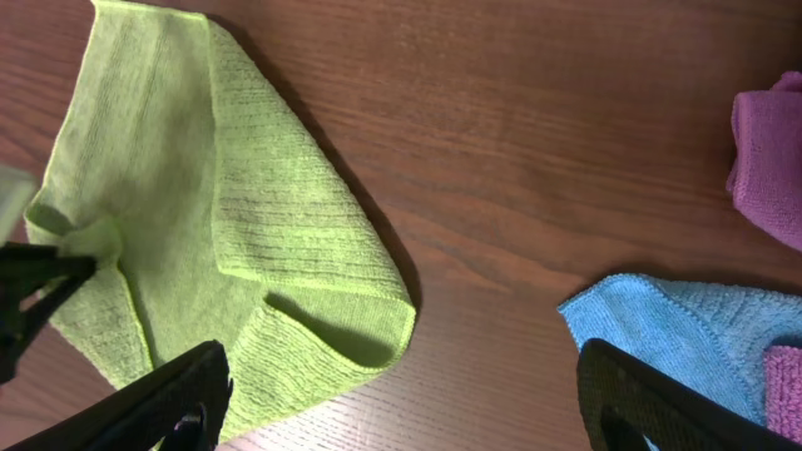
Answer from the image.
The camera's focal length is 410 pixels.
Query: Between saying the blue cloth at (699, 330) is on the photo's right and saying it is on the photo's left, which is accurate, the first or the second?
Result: the first
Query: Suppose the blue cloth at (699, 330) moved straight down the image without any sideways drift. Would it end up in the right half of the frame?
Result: yes
